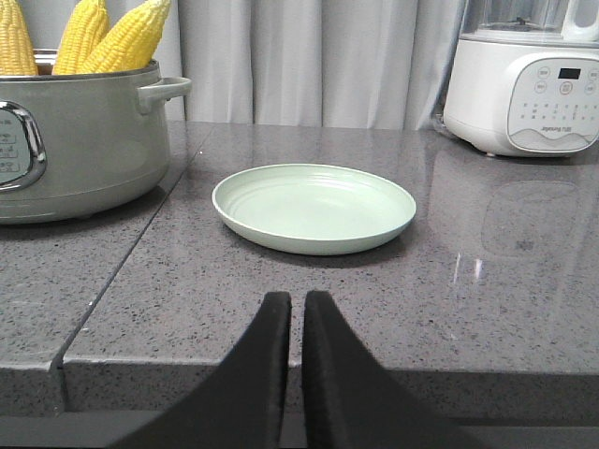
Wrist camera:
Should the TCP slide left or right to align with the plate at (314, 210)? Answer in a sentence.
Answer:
The answer is right.
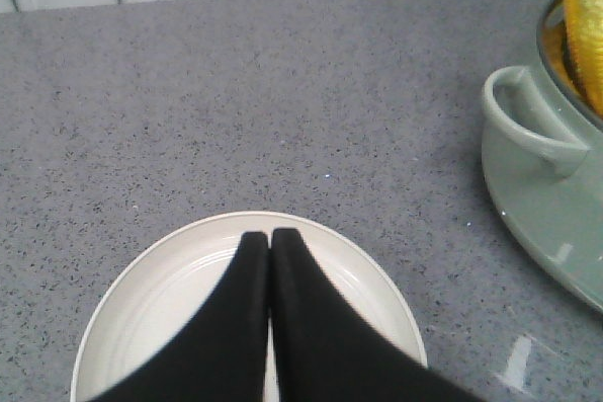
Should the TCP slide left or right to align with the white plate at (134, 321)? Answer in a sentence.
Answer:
The answer is left.
